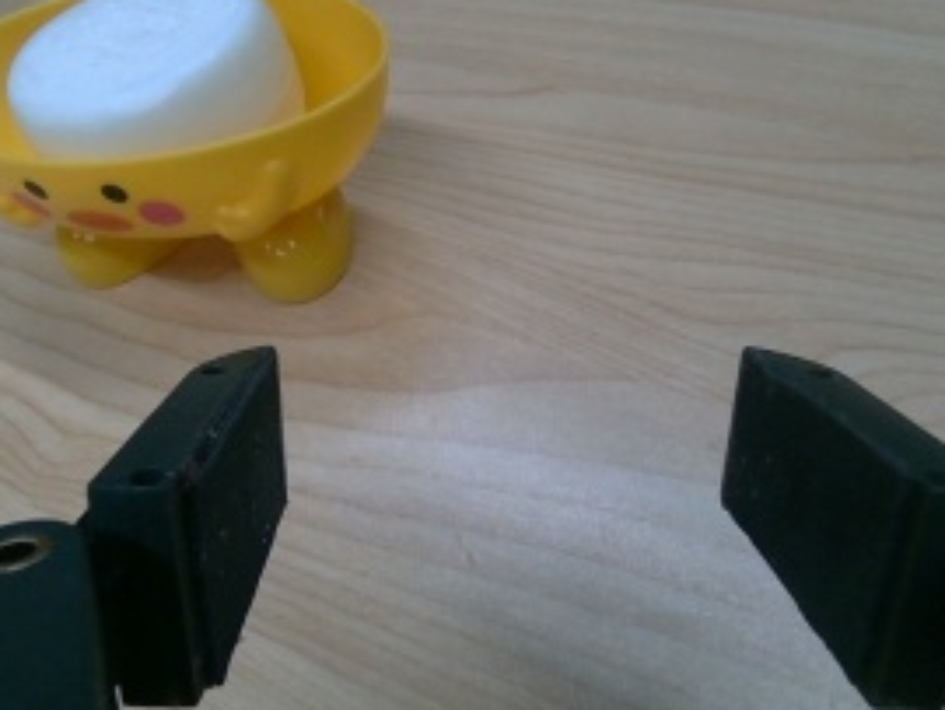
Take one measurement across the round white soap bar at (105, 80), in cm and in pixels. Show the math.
Real size ~ 6.2 cm
Opposite edges: (11, 107), (277, 31)
Size in pixels = sqrt((277 - 11)**2 + (107 - 31)**2) = 277 px
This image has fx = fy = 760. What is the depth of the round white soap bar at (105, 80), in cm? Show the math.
Depth = focal length * real size / size in pixels = 760 * 6.2 / 277 = 17.0 cm
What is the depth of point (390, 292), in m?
0.201
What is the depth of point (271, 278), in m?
0.197
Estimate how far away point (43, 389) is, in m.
0.201
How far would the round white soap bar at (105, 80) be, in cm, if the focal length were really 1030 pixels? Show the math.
Depth = focal length * real size / size in pixels = 1030 * 6.2 / 277 = 23.1 cm
